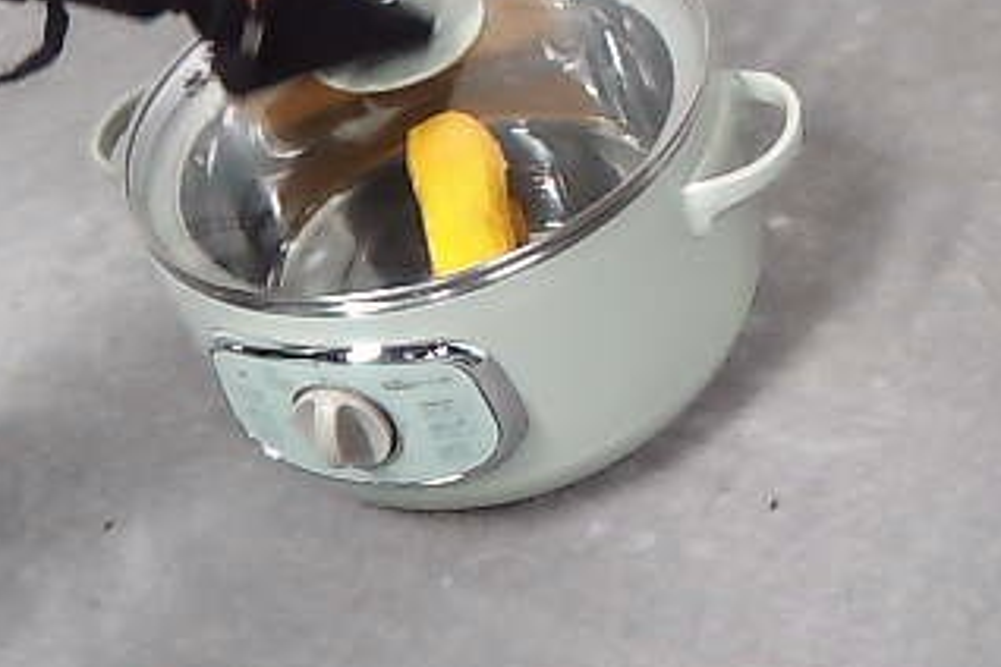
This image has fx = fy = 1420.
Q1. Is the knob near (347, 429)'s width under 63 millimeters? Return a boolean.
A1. true

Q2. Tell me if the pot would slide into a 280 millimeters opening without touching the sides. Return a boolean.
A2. true

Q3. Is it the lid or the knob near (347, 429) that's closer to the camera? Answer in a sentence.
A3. From the camera's viewpoint, the closer of the lid and the knob near (347, 429) is the knob.

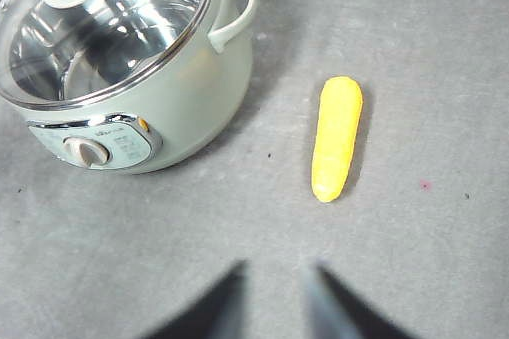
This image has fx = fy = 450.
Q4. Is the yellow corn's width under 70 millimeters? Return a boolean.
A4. true

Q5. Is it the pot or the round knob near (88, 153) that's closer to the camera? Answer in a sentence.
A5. From the camera's viewpoint, the closer of the pot and the round knob near (88, 153) is the round knob.

